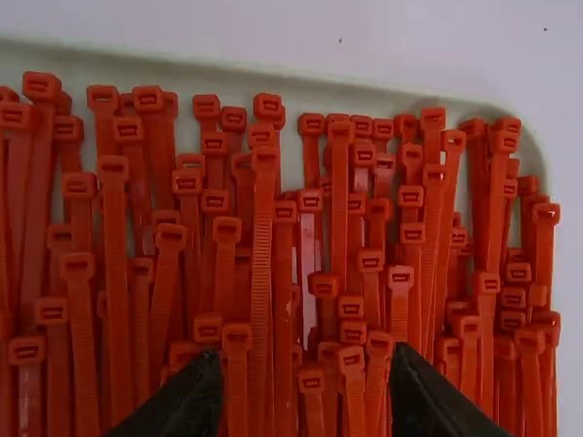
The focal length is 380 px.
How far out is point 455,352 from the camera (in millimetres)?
138

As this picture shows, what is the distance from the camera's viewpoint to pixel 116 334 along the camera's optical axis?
11.9 cm

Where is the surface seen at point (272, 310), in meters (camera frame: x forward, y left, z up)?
(0.130, 0.006, -0.031)

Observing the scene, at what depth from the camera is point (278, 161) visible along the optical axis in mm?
142

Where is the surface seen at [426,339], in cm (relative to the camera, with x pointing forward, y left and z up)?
(13.7, -4.9, -4.4)

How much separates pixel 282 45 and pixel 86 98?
0.074 m

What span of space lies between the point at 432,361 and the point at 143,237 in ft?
0.370

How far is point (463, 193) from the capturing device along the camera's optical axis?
157 mm

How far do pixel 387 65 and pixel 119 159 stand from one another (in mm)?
113

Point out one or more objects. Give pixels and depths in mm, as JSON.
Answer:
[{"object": "pale shallow rectangular tray", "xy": [278, 82], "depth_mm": 142}]

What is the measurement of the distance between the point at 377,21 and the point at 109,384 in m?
0.172

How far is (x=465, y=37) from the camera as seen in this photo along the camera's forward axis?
17.3cm

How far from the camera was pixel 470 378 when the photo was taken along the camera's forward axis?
0.137m

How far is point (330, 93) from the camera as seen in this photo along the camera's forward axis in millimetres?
147

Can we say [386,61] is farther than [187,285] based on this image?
Yes

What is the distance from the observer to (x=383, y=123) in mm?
151

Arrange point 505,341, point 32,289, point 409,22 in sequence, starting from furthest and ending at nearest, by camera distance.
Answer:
1. point 409,22
2. point 505,341
3. point 32,289

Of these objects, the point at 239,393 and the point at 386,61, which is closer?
the point at 239,393
